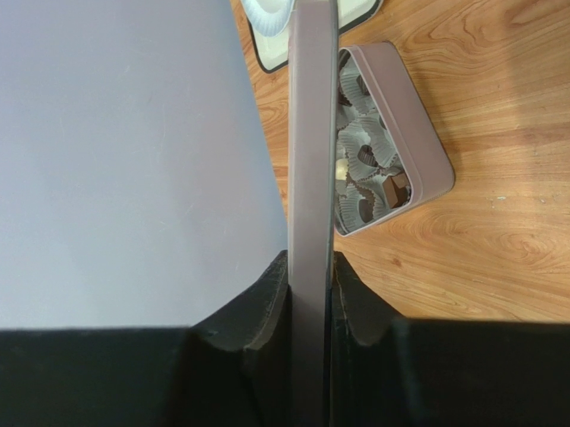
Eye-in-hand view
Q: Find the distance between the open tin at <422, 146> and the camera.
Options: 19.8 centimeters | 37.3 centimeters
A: 37.3 centimeters
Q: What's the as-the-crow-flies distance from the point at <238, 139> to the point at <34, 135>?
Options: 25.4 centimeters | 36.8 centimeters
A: 36.8 centimeters
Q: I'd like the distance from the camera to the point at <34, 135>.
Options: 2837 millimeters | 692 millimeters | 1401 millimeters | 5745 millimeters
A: 692 millimeters
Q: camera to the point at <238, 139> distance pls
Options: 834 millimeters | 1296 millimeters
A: 834 millimeters
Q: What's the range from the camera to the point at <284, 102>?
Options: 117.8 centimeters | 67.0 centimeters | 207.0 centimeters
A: 67.0 centimeters
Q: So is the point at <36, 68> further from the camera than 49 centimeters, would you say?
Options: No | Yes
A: Yes
